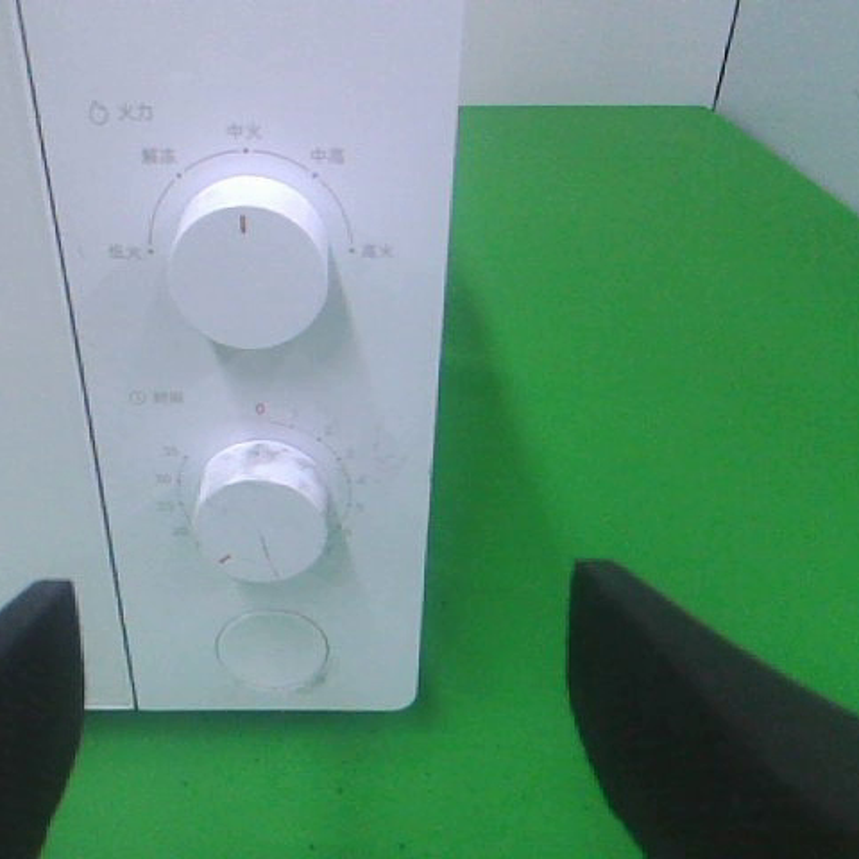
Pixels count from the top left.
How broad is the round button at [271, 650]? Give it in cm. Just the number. 3.5
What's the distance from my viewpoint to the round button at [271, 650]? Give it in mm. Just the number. 283
